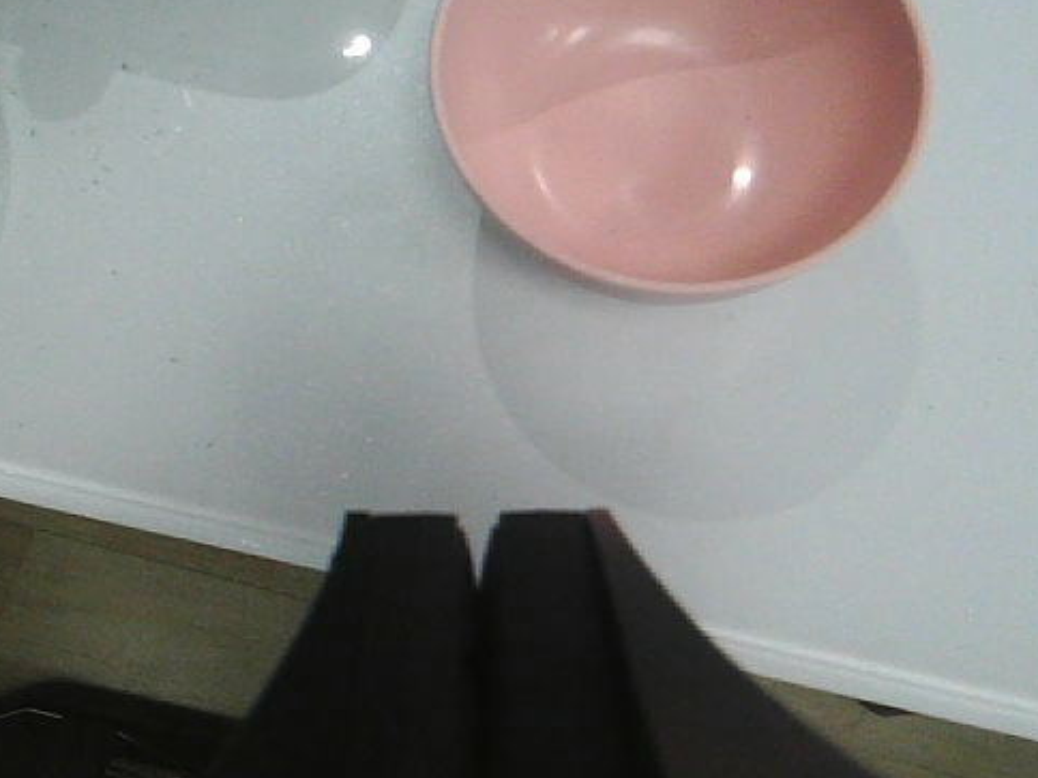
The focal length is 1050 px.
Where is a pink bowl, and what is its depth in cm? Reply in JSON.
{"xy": [683, 73], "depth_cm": 33.4}
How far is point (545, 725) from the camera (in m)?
0.079
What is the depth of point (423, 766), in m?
0.072
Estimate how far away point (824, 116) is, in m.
0.313
